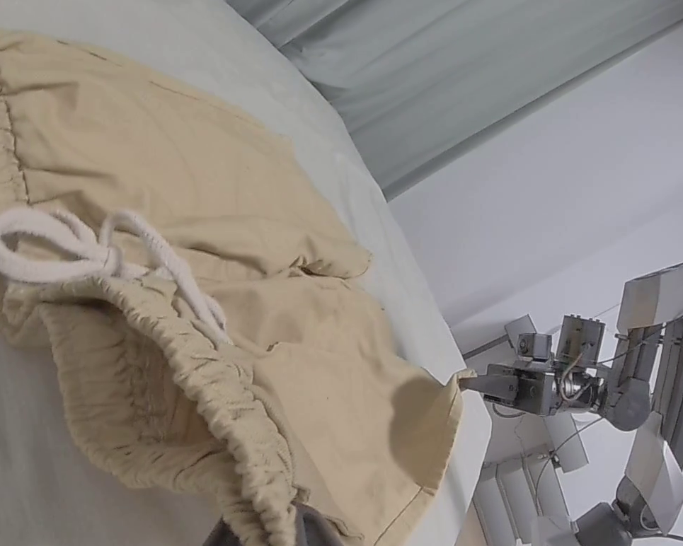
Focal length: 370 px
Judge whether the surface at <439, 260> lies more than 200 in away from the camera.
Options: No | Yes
No
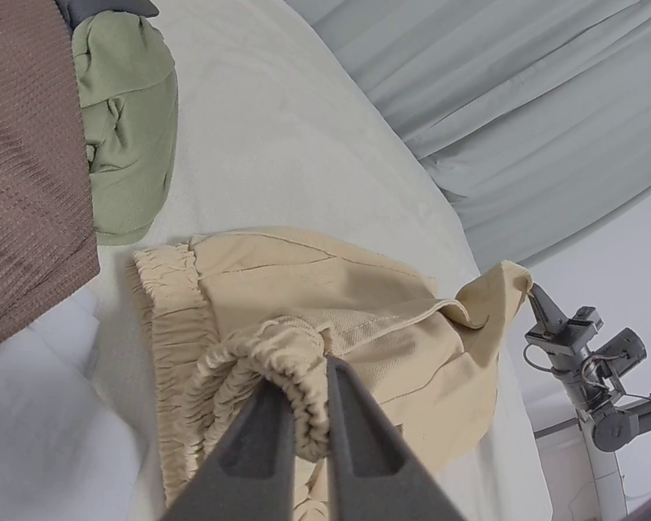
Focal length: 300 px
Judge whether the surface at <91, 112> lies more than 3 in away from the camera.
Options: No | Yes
Yes
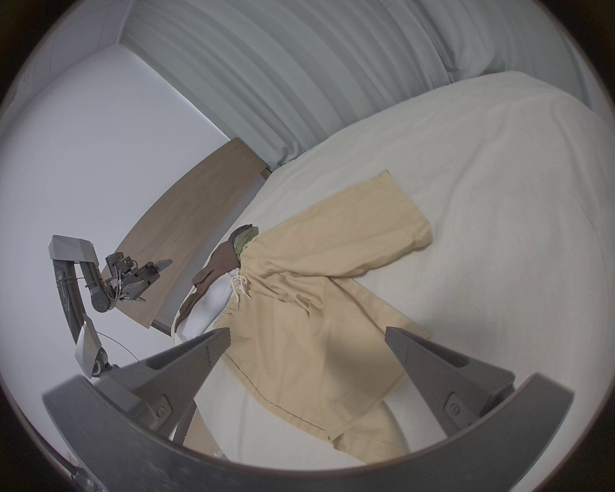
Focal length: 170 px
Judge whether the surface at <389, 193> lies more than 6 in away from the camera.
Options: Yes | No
Yes
